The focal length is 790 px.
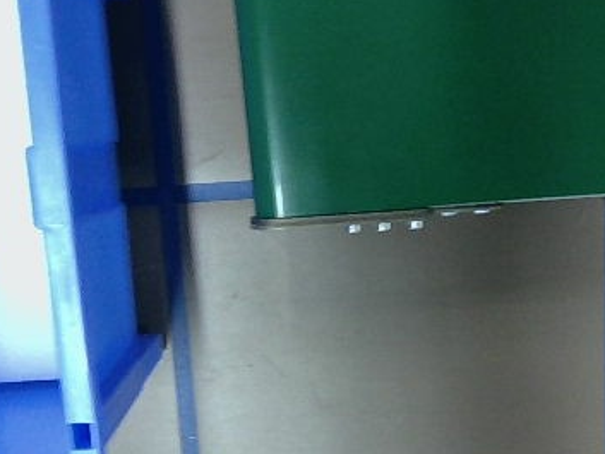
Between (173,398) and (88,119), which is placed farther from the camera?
(173,398)

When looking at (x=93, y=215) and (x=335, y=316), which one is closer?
(x=93, y=215)

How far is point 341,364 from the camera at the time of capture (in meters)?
0.441

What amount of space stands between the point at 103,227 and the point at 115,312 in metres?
0.042

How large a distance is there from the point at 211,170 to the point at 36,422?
15.5 centimetres

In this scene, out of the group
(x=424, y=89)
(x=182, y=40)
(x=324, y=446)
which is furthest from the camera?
(x=324, y=446)

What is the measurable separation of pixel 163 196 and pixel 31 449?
151mm

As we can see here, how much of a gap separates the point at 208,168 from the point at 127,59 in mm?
70

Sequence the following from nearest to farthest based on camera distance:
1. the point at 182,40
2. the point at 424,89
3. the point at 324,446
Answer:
the point at 424,89 < the point at 182,40 < the point at 324,446

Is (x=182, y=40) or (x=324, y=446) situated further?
(x=324, y=446)

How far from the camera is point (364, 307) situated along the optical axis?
1.435 ft

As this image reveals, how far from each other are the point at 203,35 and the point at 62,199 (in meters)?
0.160

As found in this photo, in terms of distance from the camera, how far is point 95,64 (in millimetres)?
374

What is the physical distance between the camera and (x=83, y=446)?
0.302 metres

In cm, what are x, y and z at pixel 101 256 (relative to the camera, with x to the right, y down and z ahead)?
(-9.2, 1.3, 36.7)

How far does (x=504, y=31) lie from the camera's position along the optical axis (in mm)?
351

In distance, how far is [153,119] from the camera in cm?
42.4

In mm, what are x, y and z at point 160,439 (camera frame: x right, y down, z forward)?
(-81, 120, 447)

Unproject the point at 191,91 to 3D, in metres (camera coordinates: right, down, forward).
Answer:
(-0.059, -0.071, 0.422)

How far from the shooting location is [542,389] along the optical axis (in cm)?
44.2

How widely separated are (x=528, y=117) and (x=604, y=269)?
0.125m

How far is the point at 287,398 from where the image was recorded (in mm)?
444

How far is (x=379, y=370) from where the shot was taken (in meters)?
0.442
